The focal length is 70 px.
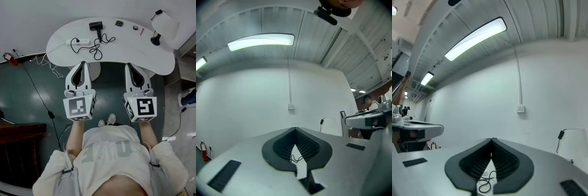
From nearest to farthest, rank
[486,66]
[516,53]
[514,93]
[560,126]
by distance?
1. [560,126]
2. [514,93]
3. [516,53]
4. [486,66]

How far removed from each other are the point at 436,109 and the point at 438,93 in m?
0.646

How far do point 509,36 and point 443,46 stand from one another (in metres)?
1.437

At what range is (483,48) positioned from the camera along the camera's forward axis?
1390 millimetres

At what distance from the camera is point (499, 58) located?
130.2 centimetres

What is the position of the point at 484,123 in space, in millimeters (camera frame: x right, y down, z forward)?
(-77, 355, 995)

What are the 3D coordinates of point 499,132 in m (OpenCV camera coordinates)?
(0.112, 0.417, 0.838)

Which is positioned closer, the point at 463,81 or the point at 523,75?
the point at 523,75

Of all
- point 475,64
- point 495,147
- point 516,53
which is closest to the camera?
point 495,147

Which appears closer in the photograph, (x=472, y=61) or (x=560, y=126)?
(x=560, y=126)

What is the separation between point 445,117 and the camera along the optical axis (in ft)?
5.451

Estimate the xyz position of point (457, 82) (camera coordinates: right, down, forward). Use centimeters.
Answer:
(-85.2, -43.2, 186.8)

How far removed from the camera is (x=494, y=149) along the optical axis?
8.9 centimetres

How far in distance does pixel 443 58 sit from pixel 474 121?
73.02 inches

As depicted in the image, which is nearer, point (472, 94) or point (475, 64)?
point (472, 94)

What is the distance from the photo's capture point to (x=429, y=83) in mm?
2889

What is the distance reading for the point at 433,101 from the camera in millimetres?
2757

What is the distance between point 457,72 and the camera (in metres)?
2.116

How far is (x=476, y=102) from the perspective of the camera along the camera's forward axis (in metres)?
1.223

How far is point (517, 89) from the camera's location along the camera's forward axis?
0.901m

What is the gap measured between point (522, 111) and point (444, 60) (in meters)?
2.226

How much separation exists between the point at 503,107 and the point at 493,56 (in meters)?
1.118

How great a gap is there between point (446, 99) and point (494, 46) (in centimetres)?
183.1
